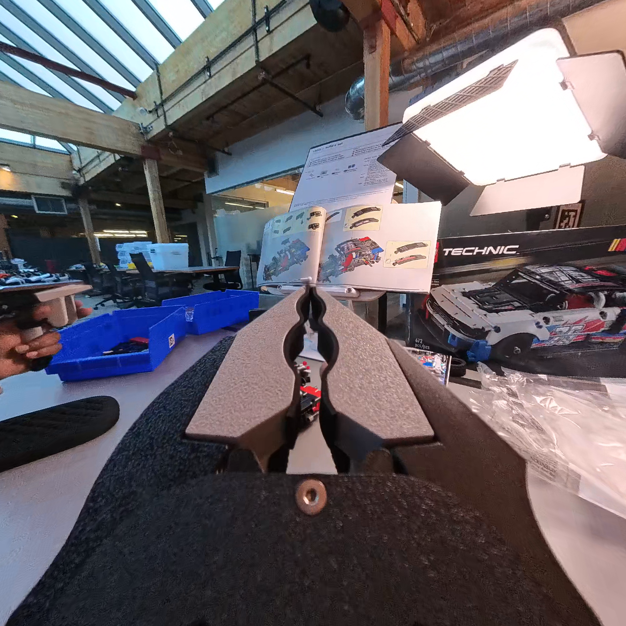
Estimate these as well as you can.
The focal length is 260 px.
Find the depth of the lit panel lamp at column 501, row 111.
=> Its depth is about 38.5cm.
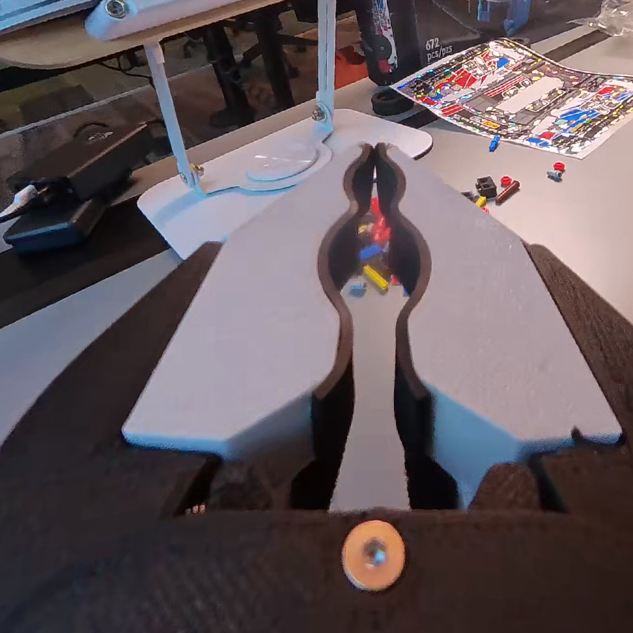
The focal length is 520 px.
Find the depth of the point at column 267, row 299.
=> Its depth is about 8.7cm.
